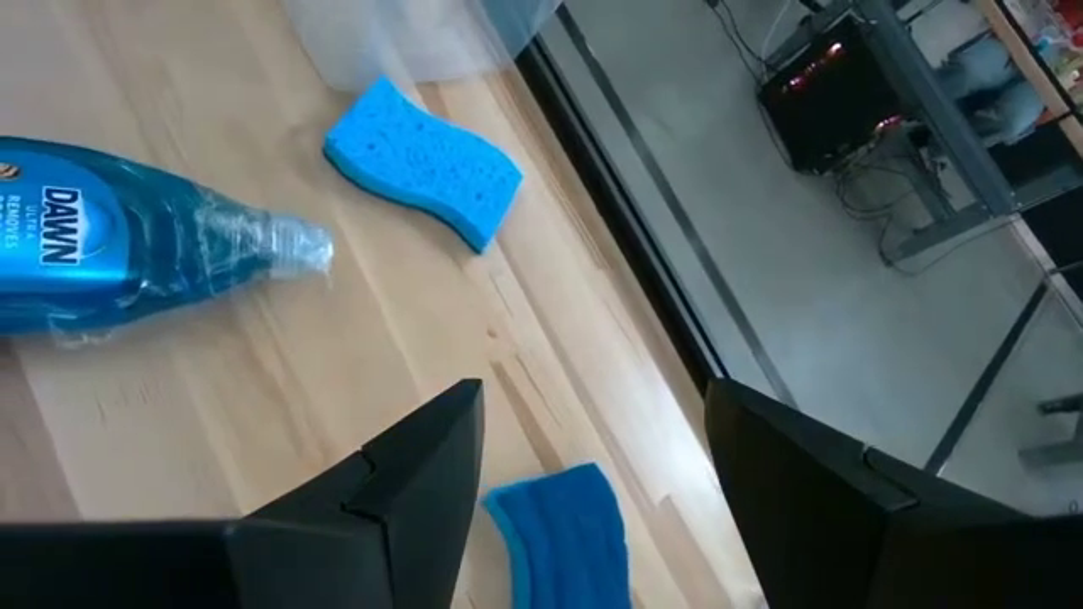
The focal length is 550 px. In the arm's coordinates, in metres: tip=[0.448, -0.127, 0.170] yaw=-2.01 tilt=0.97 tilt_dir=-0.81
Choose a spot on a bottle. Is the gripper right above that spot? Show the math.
Bottle: pixel (117, 237)
Where the gripper would land: (391, 522)
Offset right in the picture ≈ -0.124 m
Offset up in the picture ≈ 0.081 m
Picture right, in the arm's axes = (cos(yaw), sin(yaw)) = (cos(-2.01), sin(-2.01)) = (-0.425, -0.905)
Picture up, in the arm's axes = (-sin(yaw), cos(yaw)) = (0.905, -0.425)
Move = offset right × picture right + offset up × picture up = -0.124 × (-0.425, -0.905) + 0.081 × (0.905, -0.425) = (0.126, 0.078) m
New position = tip + move = (0.448, -0.127) + (0.126, 0.078) = (0.574, -0.049) m
Distance to move = √(0.126² + 0.078²) = 0.148 m
Lined up (within 0.02 m)? 0.148 ≥ 0.02, so no
